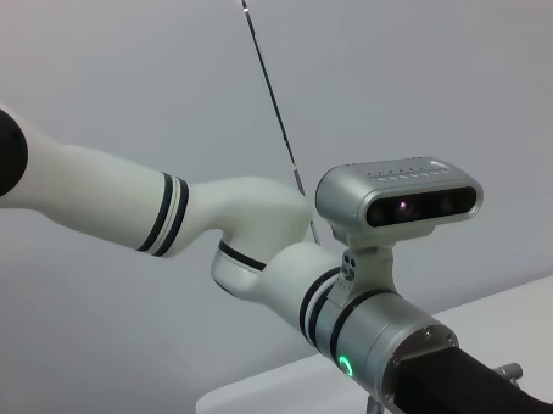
From where the picture was taken, the point at (403, 274) is about 888 mm away.
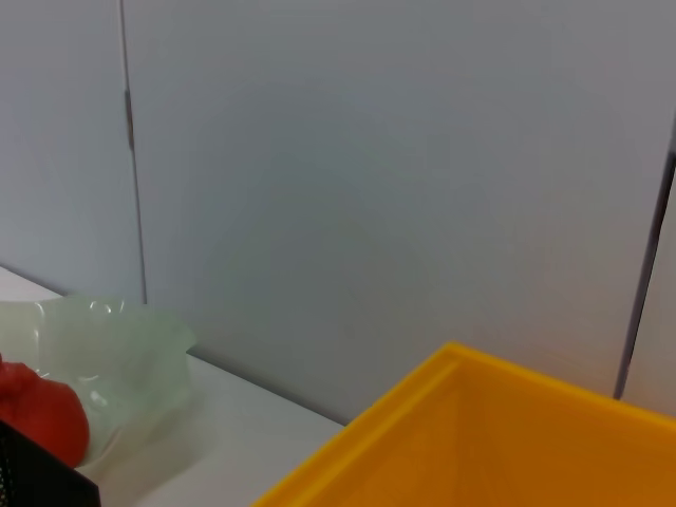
From where the picture was taken, the point at (129, 343) is about 489 mm away.
